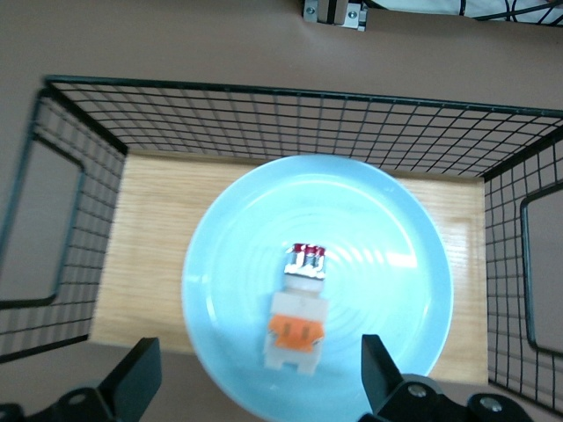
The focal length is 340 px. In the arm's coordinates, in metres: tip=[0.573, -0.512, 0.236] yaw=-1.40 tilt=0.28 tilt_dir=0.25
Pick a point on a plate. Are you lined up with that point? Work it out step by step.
Plate: pixel (386, 290)
Where the gripper would land: (270, 329)
Offset right in the picture ≈ 0.083 m
Offset up in the picture ≈ 0.021 m
Picture right, in the arm's axes = (cos(yaw), sin(yaw)) = (cos(-1.40), sin(-1.40)) = (0.170, -0.985)
Picture up, in the arm's axes = (-sin(yaw), cos(yaw)) = (0.985, 0.170)
Move = offset right × picture right + offset up × picture up = 0.083 × (0.170, -0.985) + 0.021 × (0.985, 0.170) = (0.035, -0.078) m
Goal = tip + move = (0.573, -0.512) + (0.035, -0.078) = (0.608, -0.590) m
Distance to move = √(0.035² + (-0.078)²) = 0.085 m
Lined up (within 0.02 m)? 0.085 ≥ 0.02, so no
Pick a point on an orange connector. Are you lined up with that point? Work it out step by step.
Orange connector: pixel (299, 317)
Where the gripper would land: (270, 329)
Offset right in the picture ≈ 0.019 m
Offset up in the picture ≈ 0.007 m
Picture right, in the arm's axes = (cos(yaw), sin(yaw)) = (cos(-1.40), sin(-1.40)) = (0.170, -0.985)
Picture up, in the arm's axes = (-sin(yaw), cos(yaw)) = (0.985, 0.170)
Move = offset right × picture right + offset up × picture up = 0.019 × (0.170, -0.985) + 0.007 × (0.985, 0.170) = (0.010, -0.018) m
Goal = tip + move = (0.573, -0.512) + (0.010, -0.018) = (0.583, -0.530) m
Distance to move = √(0.010² + (-0.018)²) = 0.021 m
Lined up (within 0.02 m)? 0.021 ≥ 0.02, so no
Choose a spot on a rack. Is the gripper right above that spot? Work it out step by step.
Rack: pixel (159, 238)
Where the gripper would land: (270, 329)
Offset right in the picture ≈ -0.086 m
Offset up in the picture ≈ 0.064 m
Picture right, in the arm's axes = (cos(yaw), sin(yaw)) = (cos(-1.40), sin(-1.40)) = (0.170, -0.985)
Picture up, in the arm's axes = (-sin(yaw), cos(yaw)) = (0.985, 0.170)
Move = offset right × picture right + offset up × picture up = -0.086 × (0.170, -0.985) + 0.064 × (0.985, 0.170) = (0.048, 0.096) m
Goal = tip + move = (0.573, -0.512) + (0.048, 0.096) = (0.621, -0.416) m
Distance to move = √(0.048² + 0.096²) = 0.107 m
Lined up (within 0.02 m)? 0.107 ≥ 0.02, so no
